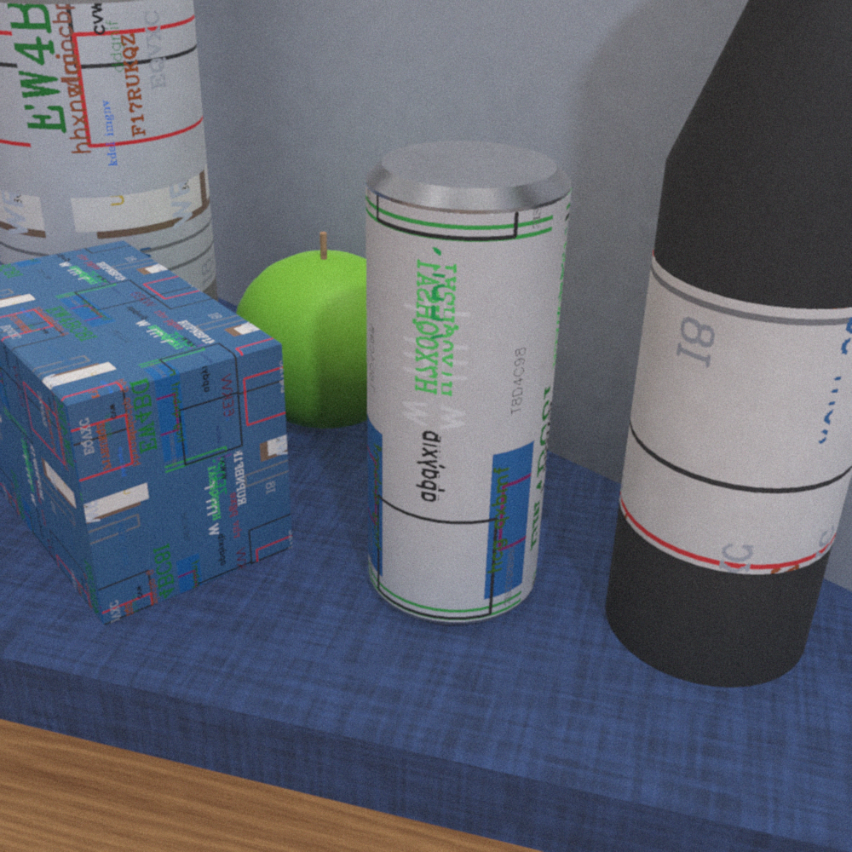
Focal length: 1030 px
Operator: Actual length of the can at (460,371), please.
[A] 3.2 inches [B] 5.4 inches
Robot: [B] 5.4 inches
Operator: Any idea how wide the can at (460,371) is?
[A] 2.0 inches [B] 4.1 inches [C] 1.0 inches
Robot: [A] 2.0 inches
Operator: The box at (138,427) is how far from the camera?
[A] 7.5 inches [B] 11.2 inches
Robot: [B] 11.2 inches
